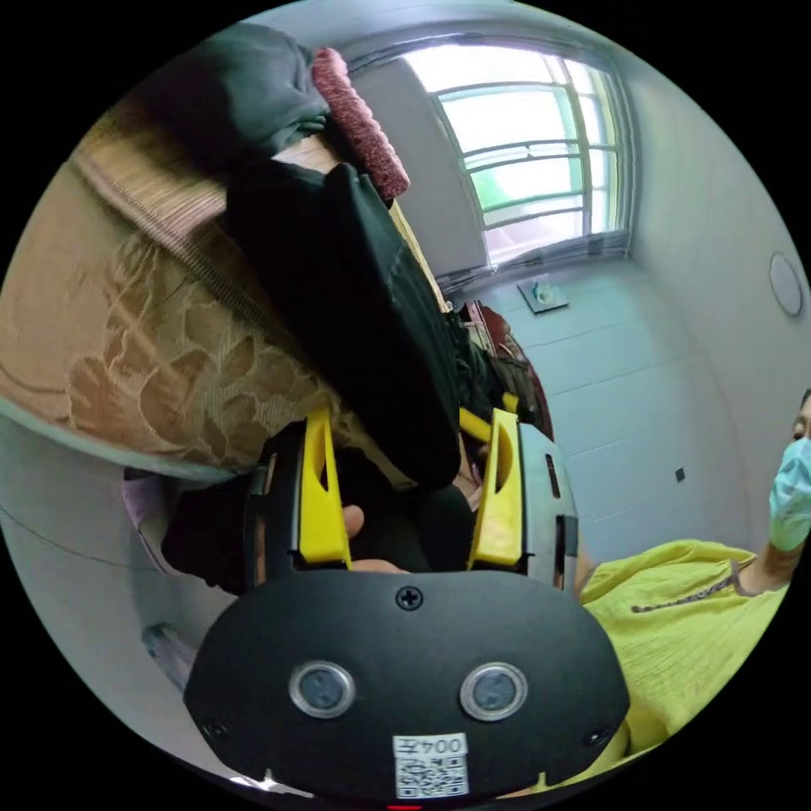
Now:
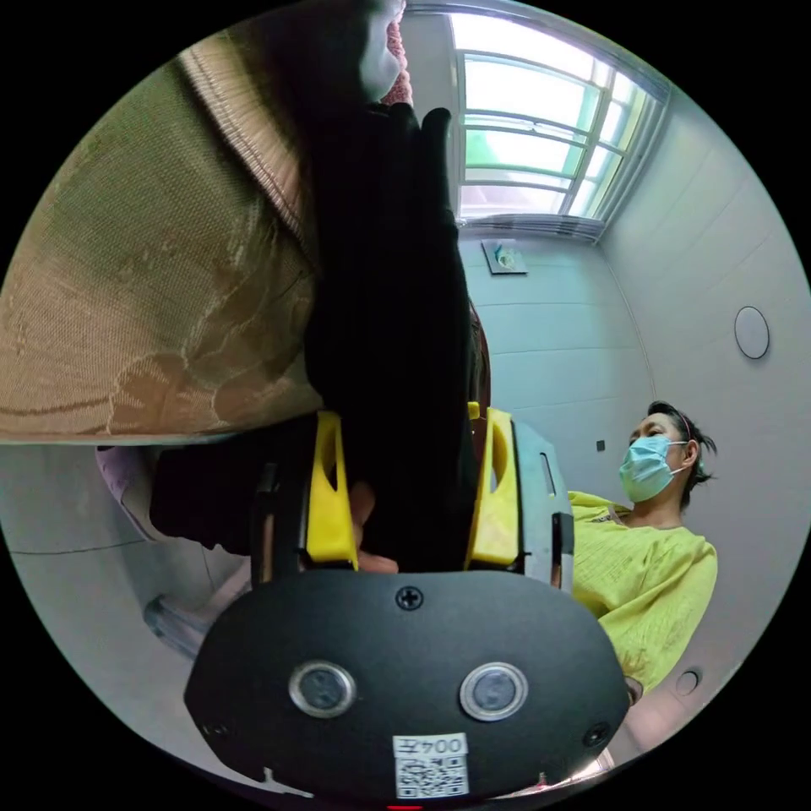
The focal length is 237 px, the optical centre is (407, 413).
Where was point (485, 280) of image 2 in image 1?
[528, 321]
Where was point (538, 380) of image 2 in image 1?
[602, 415]
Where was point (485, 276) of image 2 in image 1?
[527, 318]
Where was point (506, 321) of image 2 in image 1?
[557, 358]
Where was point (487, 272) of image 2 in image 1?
[529, 313]
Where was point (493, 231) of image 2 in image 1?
[526, 269]
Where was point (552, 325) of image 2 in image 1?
[605, 353]
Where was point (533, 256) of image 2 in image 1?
[570, 285]
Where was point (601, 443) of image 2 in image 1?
[679, 472]
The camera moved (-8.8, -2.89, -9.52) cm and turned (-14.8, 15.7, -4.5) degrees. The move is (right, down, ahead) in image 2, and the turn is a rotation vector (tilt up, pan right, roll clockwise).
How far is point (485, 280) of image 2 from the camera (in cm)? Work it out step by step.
Same point in image 1: (528, 321)
Lens distortion: too large to triangulate
Depth by eye ≈ 260.3 cm
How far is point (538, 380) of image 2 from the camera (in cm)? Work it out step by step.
Same point in image 1: (602, 415)
Lens distortion: too large to triangulate
Depth by eye ≈ 238.7 cm
